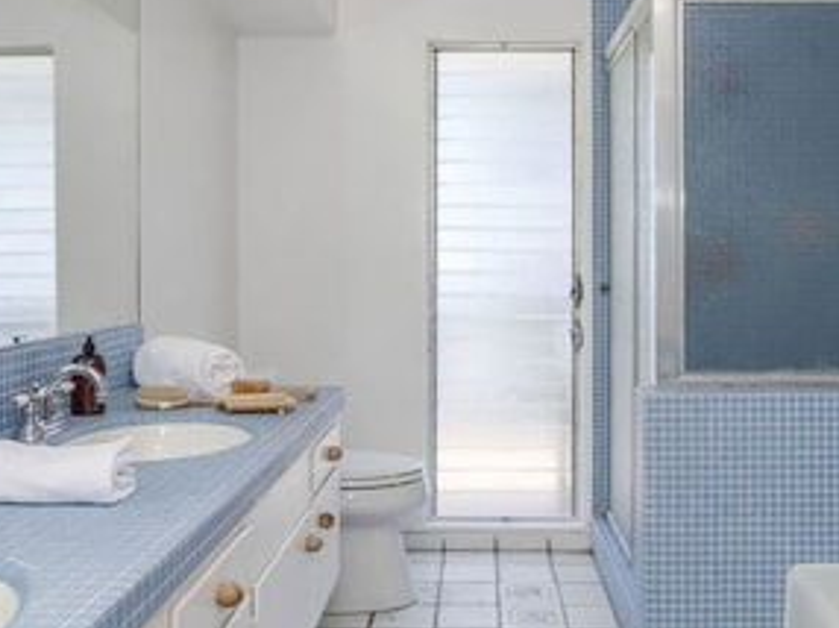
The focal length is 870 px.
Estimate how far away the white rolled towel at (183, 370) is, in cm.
231.2
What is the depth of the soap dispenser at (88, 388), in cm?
205.9
